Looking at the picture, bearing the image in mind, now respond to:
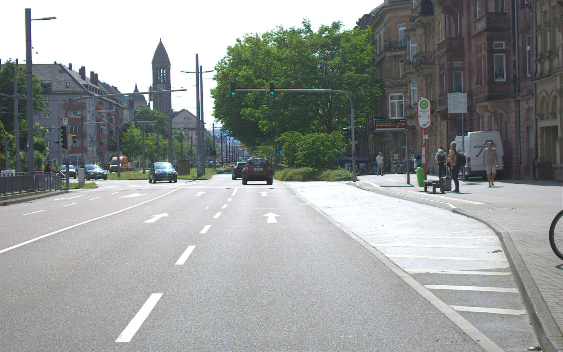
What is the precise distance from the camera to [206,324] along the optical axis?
923cm

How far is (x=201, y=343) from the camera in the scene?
8261mm

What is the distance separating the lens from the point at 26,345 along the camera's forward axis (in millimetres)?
8123

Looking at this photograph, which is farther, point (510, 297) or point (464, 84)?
point (464, 84)

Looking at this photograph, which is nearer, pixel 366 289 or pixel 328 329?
pixel 328 329

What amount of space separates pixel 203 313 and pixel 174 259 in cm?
513

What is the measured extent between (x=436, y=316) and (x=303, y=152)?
6867cm

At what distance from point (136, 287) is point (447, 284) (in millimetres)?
3684

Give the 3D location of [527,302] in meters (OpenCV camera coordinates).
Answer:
(2.57, 1.34, 10.38)

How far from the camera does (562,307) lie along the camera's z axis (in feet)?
29.8

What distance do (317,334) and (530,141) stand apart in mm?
44293

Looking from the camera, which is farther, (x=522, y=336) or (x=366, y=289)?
(x=366, y=289)

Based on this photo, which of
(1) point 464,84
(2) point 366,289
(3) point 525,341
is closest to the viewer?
(3) point 525,341

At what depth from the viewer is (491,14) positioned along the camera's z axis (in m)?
52.7

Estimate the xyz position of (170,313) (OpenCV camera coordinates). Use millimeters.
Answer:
(-1070, 1369, 9841)

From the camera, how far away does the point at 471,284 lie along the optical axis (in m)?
11.9

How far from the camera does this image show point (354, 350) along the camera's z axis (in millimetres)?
7971

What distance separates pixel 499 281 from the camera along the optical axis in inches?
472

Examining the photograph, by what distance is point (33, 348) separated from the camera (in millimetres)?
7967

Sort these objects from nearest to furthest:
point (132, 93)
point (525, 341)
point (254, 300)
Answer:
point (525, 341), point (254, 300), point (132, 93)

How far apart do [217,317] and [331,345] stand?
181cm

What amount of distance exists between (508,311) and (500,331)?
986mm

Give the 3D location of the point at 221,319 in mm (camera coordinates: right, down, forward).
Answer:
(-545, 1373, 9419)
